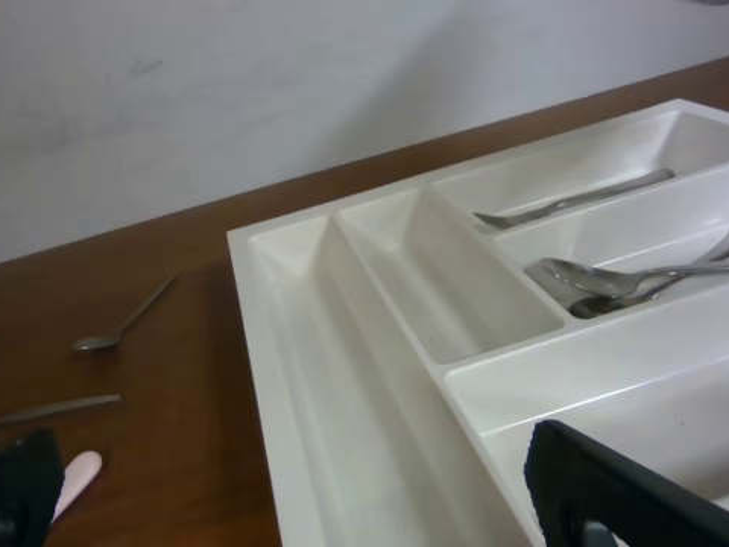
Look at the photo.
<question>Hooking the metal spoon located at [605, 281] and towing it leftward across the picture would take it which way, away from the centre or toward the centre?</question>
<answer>toward the centre</answer>
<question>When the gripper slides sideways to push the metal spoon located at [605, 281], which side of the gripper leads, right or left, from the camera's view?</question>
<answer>right</answer>
